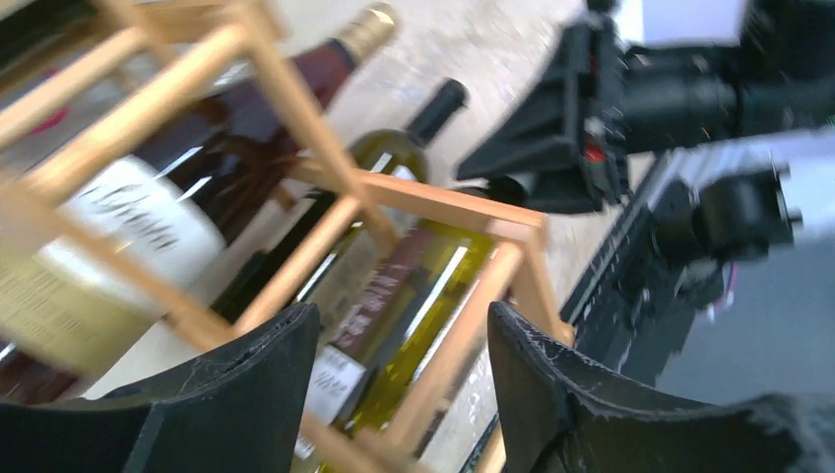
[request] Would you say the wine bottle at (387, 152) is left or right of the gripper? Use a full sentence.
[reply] Horizontally, the wine bottle at (387, 152) is offset from the gripper to the left.
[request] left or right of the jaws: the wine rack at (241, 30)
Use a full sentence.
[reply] Relative to the gripper, the wine rack is on the left.
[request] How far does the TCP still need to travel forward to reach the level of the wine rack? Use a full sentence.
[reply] Measured along the approach axis, the fingertips are short of the wine rack by 3.8 inches.
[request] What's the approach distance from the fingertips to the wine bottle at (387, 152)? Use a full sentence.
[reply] The wine bottle at (387, 152) lies ahead of the gripper tips, along the gripper axis, by 7.3 inches.
